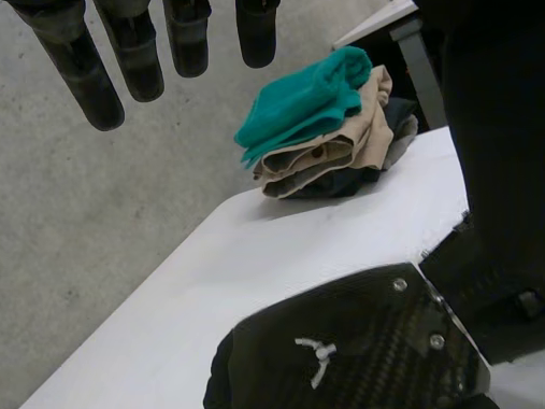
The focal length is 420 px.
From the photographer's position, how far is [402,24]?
1.611m

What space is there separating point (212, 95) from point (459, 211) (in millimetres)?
762

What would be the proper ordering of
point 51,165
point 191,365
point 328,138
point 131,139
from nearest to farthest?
point 191,365 < point 328,138 < point 51,165 < point 131,139

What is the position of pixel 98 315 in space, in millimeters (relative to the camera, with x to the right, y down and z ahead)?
(-302, 193, 721)

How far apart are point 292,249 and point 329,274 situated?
114 mm

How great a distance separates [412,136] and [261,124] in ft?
0.885

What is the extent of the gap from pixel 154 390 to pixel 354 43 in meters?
1.608

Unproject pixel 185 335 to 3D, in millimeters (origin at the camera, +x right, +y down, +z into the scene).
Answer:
(-111, 166, 531)

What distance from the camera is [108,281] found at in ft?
2.459

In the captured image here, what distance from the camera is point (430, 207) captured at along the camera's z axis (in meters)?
0.513

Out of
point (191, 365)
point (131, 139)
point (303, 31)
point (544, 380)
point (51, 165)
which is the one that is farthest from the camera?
point (303, 31)

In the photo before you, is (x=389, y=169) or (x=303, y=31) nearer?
(x=389, y=169)

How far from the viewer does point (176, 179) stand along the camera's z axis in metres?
0.931

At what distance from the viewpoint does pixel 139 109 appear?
2.912 feet

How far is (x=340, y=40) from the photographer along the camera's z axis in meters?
1.746

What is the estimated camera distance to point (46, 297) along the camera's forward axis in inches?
26.03

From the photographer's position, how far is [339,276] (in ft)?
1.569

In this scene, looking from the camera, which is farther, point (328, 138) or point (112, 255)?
point (112, 255)

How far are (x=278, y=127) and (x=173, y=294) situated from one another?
309 millimetres

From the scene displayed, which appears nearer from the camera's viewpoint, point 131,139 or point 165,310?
point 165,310

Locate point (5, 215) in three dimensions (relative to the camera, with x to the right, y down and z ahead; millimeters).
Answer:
(-410, 17, 640)

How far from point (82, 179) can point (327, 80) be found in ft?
1.533

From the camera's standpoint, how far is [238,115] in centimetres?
114.7
